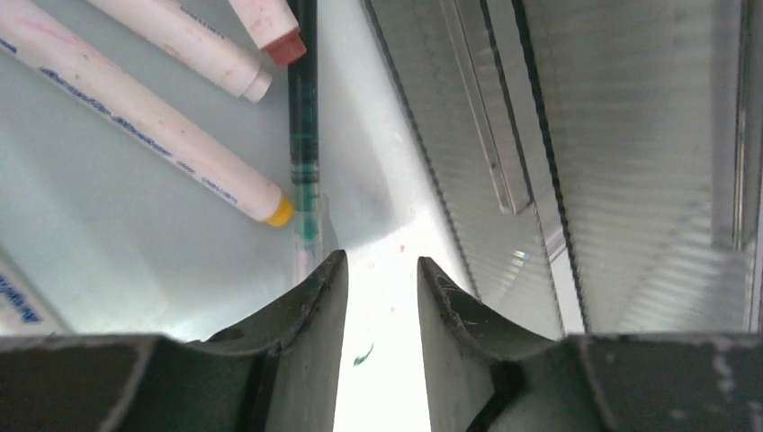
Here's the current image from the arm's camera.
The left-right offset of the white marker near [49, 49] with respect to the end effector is 78 millimetres left.
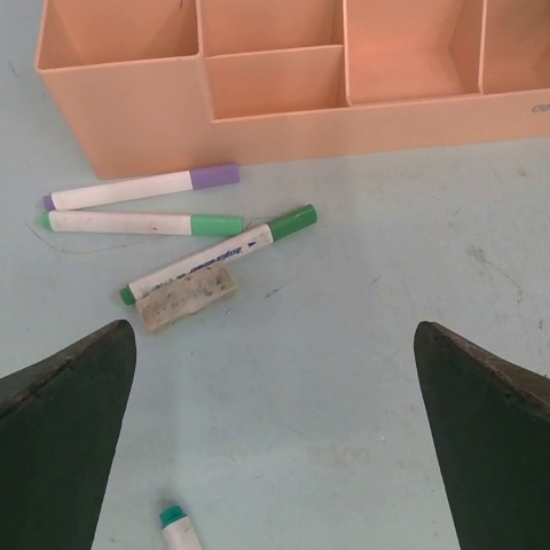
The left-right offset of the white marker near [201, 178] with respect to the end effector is 45 millimetres left.
